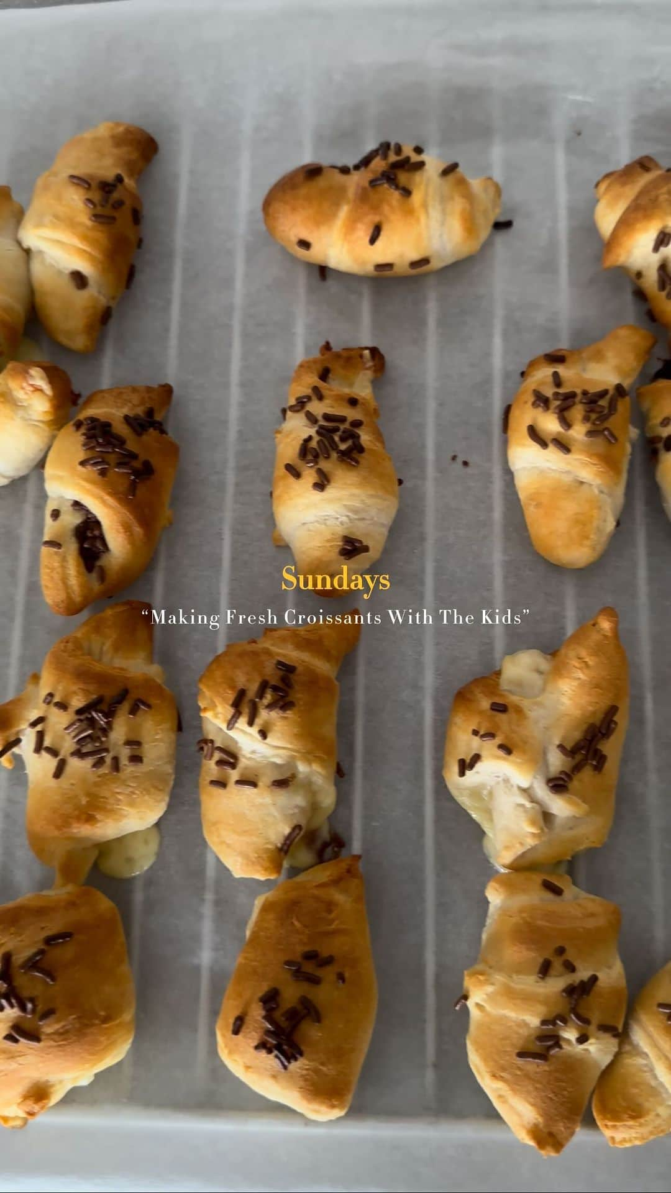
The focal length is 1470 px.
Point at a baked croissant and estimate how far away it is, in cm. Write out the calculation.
Pixel: (543, 1005)
Edge pixels: (538, 1150), (548, 875)
Size in the image = sqrt((548 - 538)^2 + (1150 - 875)^2) = 275 px
Actual size: about 9.2 cm
Depth = focal length * actual size / size in the image = 1470 * 9.2 / 275 = 49.2 cm
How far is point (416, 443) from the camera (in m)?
0.576
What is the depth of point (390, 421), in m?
0.579
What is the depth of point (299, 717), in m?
0.515
